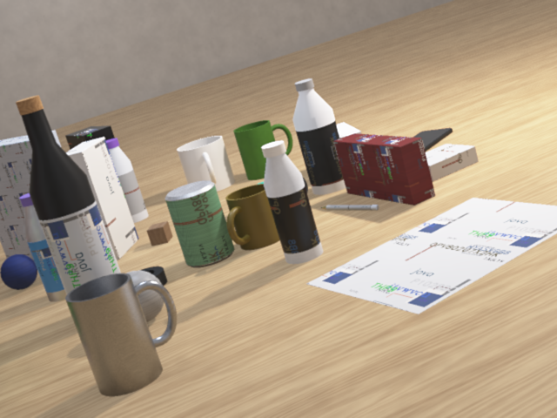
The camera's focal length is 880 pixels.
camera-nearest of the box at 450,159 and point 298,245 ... point 298,245
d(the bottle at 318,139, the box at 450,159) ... 22 centimetres
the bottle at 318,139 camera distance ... 144 centimetres
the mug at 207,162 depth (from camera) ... 166 centimetres
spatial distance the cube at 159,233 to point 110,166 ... 14 centimetres
